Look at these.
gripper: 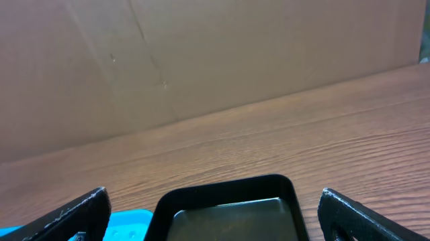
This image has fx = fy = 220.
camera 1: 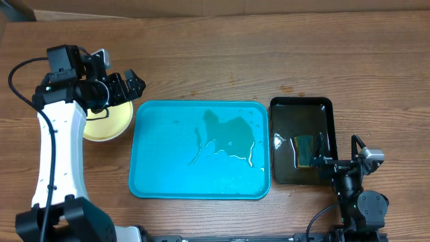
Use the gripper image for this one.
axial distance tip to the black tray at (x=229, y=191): 0.169 metres.
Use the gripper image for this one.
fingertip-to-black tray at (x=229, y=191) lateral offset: 0.021 metres right.
